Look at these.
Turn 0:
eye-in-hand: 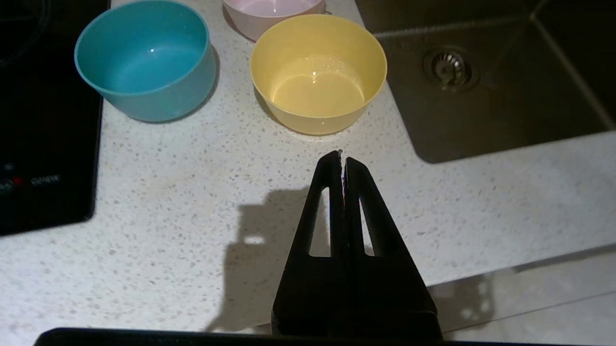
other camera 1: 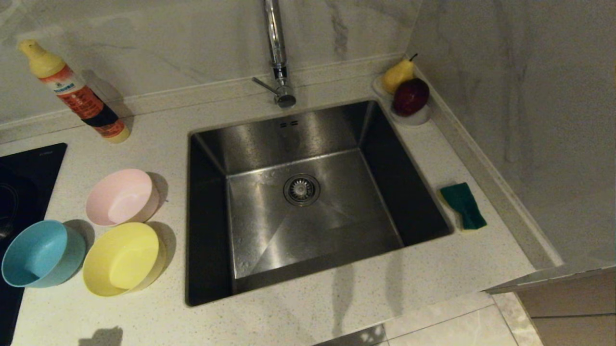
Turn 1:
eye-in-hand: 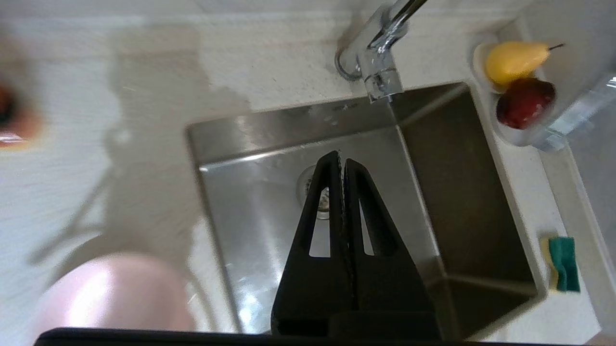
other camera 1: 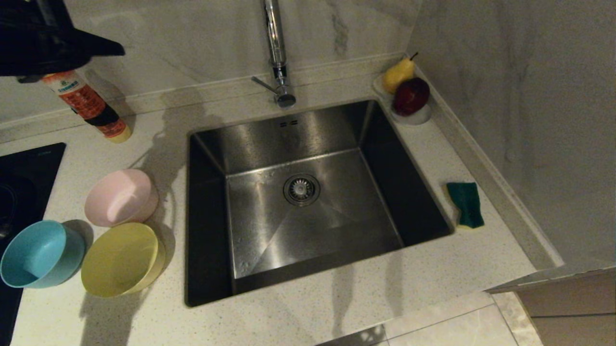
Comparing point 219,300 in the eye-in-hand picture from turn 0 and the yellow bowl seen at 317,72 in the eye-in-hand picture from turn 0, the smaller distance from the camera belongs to point 219,300 in the eye-in-hand picture from turn 0.
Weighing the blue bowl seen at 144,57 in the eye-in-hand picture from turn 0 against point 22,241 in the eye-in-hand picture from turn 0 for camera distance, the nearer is point 22,241 in the eye-in-hand picture from turn 0.
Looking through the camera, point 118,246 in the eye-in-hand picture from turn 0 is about 0.249 m away.
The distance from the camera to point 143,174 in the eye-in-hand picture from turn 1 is 0.344 m.
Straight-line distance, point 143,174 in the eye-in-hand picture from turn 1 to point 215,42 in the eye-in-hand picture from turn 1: 0.188 m.
